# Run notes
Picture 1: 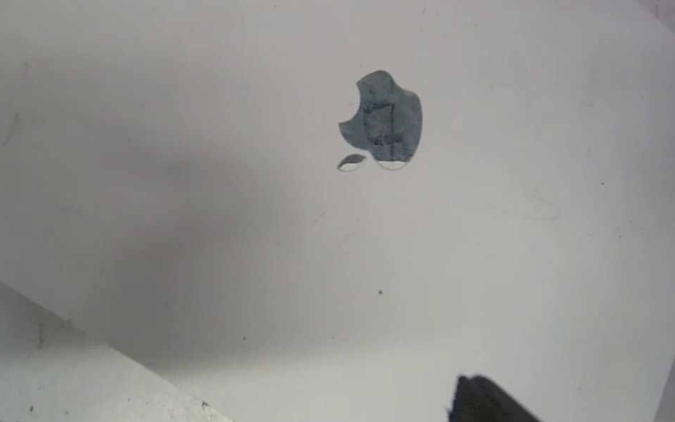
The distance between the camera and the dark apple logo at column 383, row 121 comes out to 17.5cm.
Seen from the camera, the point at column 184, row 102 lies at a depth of 14.5cm.
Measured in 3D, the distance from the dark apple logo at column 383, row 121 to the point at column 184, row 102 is 7.1cm.
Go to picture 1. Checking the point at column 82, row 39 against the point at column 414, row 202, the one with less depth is the point at column 82, row 39.
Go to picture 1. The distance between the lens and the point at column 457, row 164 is 18.8cm.
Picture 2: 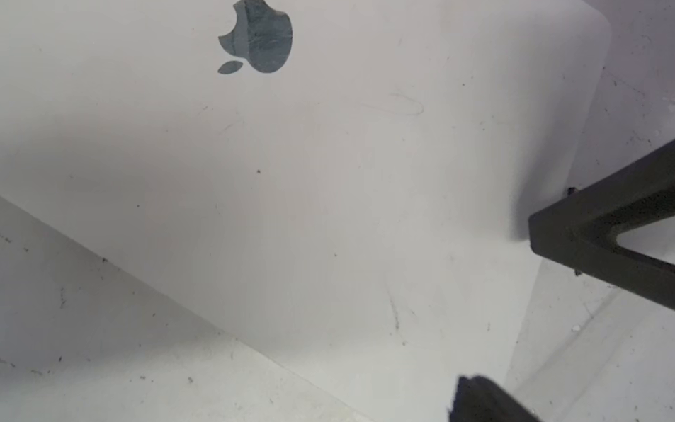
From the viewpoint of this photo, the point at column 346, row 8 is 21.1cm away.
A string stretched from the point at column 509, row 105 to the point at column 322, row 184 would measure 9.7cm.
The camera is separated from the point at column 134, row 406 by 18.0cm.
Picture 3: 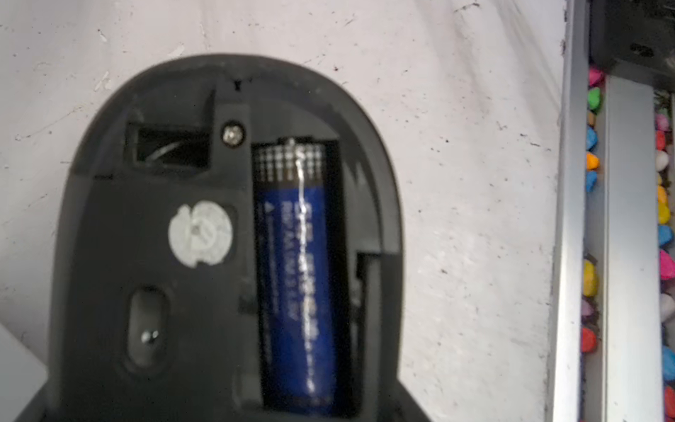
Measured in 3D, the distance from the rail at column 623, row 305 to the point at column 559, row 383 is 4.4cm.
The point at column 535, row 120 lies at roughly 24.8cm from the camera.
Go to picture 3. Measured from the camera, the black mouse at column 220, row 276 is 7.6cm away.
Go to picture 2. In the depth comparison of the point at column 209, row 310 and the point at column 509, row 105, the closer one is the point at column 209, row 310.
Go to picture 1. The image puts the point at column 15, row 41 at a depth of 12.1cm.
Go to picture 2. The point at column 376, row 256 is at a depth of 20.8cm.
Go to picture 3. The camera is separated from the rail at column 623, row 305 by 23.5cm.
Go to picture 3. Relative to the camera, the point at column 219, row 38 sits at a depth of 22.5cm.
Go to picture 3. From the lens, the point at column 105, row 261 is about 7.3cm away.
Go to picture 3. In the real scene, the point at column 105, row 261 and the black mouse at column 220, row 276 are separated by 1.9cm, point to point.
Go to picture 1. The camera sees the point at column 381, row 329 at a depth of 17.8cm.
